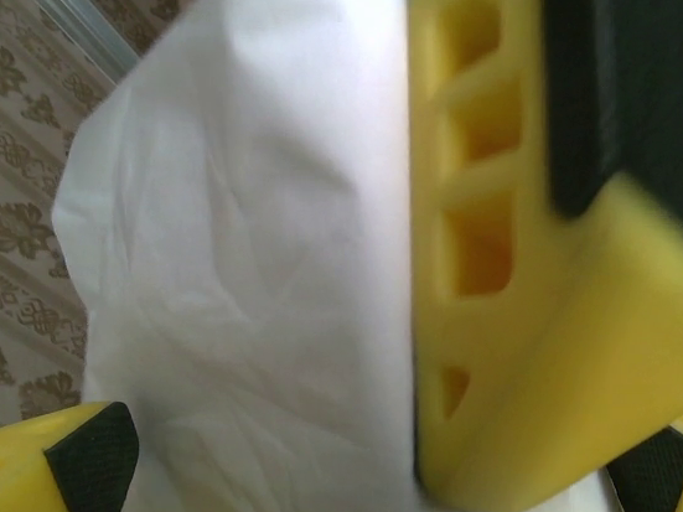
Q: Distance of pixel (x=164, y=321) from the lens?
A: approximately 8.5 cm
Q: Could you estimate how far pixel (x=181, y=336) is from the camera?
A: approximately 8.3 cm
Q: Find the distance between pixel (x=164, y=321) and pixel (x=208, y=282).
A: approximately 1.4 cm
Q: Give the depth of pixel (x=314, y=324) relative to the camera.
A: approximately 6.5 cm
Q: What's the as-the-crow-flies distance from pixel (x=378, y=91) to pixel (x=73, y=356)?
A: approximately 61.3 cm
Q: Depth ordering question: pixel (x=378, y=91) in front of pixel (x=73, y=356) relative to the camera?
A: yep
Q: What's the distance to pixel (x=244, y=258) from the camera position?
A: approximately 7.2 cm
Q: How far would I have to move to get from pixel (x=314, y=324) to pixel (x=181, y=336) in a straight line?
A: approximately 2.9 cm
